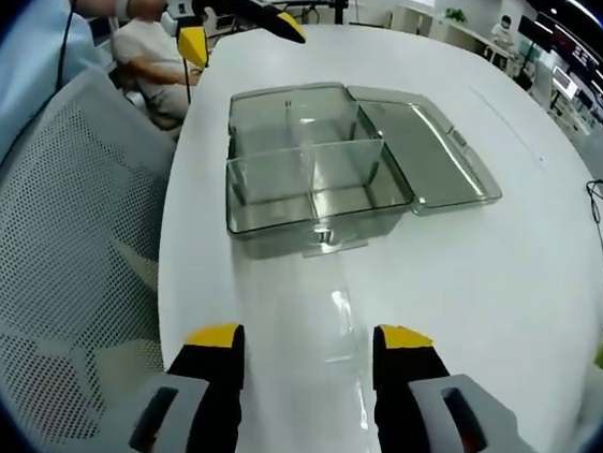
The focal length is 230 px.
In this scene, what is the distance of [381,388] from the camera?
6.6 centimetres

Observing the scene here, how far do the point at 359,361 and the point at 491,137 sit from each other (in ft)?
1.192

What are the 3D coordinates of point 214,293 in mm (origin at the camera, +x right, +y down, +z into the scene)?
(-63, 48, 150)

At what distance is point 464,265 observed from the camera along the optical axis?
153 mm

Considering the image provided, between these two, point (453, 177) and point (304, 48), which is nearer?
point (453, 177)

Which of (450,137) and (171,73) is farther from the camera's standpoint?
(171,73)

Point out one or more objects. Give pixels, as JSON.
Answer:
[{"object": "grey mesh chair", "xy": [62, 287]}]

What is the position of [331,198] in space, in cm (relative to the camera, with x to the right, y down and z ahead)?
(2.4, -2.3, 18.5)

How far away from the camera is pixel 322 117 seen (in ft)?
0.766

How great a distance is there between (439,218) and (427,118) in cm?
12.5

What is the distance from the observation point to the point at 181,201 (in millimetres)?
190

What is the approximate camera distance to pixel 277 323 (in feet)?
0.459

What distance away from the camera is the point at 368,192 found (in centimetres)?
18.6

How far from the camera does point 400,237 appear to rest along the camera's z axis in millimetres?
167

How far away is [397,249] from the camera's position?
0.162 meters

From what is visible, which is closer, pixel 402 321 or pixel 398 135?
pixel 402 321

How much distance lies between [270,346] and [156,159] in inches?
9.10

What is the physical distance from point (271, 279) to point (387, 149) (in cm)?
12.7
